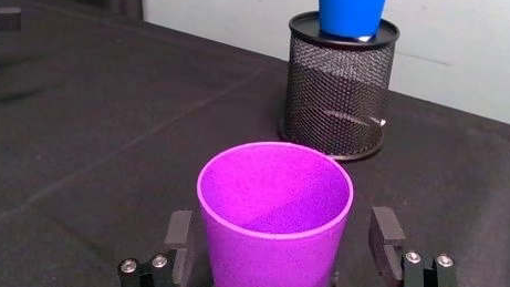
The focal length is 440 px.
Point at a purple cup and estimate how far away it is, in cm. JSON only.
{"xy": [274, 198], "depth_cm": 21.6}
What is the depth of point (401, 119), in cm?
41.2
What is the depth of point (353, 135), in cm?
33.5
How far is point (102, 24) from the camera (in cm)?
64.8
